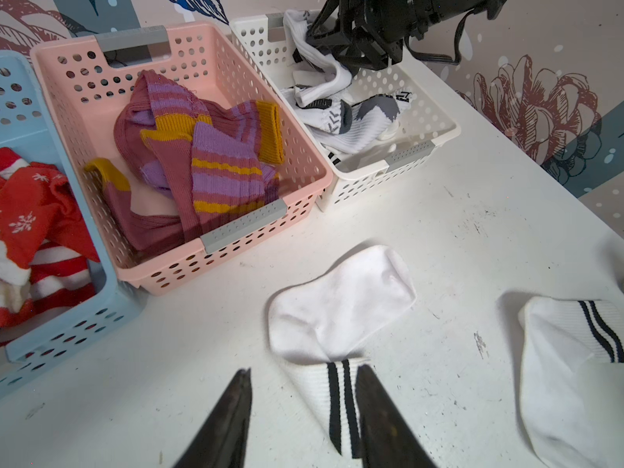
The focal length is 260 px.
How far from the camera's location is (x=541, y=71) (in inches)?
19.56

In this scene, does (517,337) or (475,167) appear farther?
(475,167)

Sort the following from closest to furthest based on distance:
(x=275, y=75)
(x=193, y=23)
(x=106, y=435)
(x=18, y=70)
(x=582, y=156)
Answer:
(x=106, y=435) → (x=18, y=70) → (x=193, y=23) → (x=275, y=75) → (x=582, y=156)

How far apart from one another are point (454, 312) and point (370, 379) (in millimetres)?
284

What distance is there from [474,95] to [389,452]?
0.722 metres

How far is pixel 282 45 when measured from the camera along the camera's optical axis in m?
0.427

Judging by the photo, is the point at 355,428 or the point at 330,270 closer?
the point at 355,428

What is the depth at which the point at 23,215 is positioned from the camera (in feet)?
0.703

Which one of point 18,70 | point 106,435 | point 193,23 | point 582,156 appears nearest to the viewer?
point 106,435

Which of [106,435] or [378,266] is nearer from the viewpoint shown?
[106,435]

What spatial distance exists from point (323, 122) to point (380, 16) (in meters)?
0.120

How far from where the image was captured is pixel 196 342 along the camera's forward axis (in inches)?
9.82

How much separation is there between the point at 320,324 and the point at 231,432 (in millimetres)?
219

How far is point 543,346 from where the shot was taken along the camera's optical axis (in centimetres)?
31.5

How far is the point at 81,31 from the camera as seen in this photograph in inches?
13.03

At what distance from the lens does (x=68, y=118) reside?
263mm

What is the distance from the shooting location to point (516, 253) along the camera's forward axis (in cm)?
38.5

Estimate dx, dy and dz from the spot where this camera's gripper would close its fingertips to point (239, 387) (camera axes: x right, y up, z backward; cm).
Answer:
(-1.9, 0.4, 1.4)

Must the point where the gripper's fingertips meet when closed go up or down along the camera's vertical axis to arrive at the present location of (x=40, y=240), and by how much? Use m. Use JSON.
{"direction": "up", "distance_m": 0.044}

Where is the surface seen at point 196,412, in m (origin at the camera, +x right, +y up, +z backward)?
(-0.100, -0.144, -0.225)

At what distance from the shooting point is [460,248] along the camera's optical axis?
1.206ft

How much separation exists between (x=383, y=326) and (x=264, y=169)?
222 millimetres

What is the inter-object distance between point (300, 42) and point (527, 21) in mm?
435

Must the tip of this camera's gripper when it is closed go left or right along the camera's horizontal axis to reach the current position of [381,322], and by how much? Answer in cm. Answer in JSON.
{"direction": "right", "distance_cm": 8.0}

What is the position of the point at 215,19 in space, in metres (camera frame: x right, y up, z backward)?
(-0.158, 0.329, -0.417)

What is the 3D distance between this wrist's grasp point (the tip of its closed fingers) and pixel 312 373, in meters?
0.164

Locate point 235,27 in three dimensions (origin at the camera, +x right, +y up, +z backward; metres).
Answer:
(-0.109, 0.275, -0.363)
